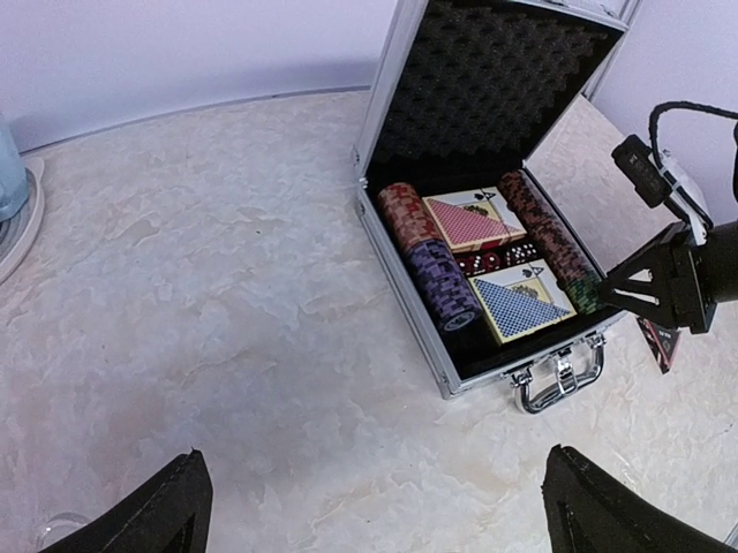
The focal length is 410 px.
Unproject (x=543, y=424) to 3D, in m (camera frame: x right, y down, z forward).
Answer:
(0.142, 0.121, 0.299)

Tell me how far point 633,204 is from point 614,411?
1.100ft

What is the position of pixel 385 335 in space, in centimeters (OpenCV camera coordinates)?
(1.2, 4.7, 32.5)

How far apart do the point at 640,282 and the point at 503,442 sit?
0.160m

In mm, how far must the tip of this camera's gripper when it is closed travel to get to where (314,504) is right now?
184

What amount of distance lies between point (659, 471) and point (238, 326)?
0.398 meters

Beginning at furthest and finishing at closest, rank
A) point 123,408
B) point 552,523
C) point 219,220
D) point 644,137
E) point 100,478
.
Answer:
1. point 644,137
2. point 219,220
3. point 123,408
4. point 100,478
5. point 552,523

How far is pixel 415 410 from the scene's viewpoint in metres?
0.292

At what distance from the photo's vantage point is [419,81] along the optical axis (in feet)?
0.951

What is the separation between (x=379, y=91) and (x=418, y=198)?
0.109 m

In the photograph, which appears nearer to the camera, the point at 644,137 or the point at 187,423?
the point at 187,423

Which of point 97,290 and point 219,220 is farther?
point 219,220

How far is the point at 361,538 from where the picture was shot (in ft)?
0.767

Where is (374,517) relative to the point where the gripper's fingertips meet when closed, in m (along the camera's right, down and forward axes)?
(0.001, 0.112, 0.149)

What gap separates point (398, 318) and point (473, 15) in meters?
0.242

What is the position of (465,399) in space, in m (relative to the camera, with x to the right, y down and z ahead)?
(0.074, 0.095, 0.304)

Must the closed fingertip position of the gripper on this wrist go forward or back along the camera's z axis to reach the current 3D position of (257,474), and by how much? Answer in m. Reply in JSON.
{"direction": "forward", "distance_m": 0.154}

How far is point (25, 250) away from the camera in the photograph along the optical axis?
29.9 centimetres

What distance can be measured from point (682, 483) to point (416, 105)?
430 millimetres

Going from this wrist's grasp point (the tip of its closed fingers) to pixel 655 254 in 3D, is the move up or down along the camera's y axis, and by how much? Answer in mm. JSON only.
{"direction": "up", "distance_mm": 67}

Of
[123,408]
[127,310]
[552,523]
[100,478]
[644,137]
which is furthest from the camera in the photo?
[644,137]

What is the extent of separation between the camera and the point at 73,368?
0.260 metres

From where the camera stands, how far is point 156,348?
28.6 cm

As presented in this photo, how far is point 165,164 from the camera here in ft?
1.306

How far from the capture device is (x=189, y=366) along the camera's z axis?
28.3 centimetres

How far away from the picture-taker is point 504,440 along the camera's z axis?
0.942 feet

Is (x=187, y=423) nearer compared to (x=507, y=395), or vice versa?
(x=187, y=423)
